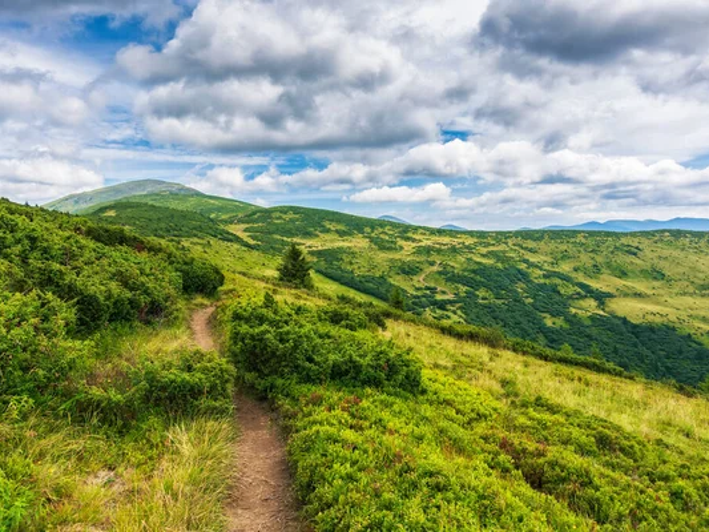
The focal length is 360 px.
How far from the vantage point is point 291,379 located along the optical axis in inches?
437

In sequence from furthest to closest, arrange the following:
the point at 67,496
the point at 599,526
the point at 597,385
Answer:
the point at 597,385, the point at 599,526, the point at 67,496

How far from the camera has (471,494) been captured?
6.40 meters

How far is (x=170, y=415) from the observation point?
8.39 meters

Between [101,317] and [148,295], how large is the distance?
320cm

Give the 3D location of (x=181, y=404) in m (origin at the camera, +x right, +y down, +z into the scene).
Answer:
(-4.28, 3.45, 8.89)

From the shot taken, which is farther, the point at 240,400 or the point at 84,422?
the point at 240,400

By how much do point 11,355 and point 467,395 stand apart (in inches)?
475

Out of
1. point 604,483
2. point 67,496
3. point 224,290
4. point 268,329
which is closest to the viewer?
point 67,496

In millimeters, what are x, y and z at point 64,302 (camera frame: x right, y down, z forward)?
(-9720, 1251, 11934)

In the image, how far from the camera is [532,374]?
18755mm

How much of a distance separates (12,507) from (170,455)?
9.09ft

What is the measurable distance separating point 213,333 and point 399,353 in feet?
33.8

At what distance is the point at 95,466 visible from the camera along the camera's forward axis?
6.51 metres

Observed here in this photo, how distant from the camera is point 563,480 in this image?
7.94 m

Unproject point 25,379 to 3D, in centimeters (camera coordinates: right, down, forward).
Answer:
(-665, 232, 719)

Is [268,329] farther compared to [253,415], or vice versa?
[268,329]

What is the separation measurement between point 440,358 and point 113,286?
1538 cm

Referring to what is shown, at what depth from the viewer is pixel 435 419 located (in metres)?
9.92

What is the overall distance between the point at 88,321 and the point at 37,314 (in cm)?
371

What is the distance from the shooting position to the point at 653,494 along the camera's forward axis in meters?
7.61

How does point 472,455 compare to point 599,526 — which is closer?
point 599,526

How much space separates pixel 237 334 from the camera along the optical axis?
13329mm
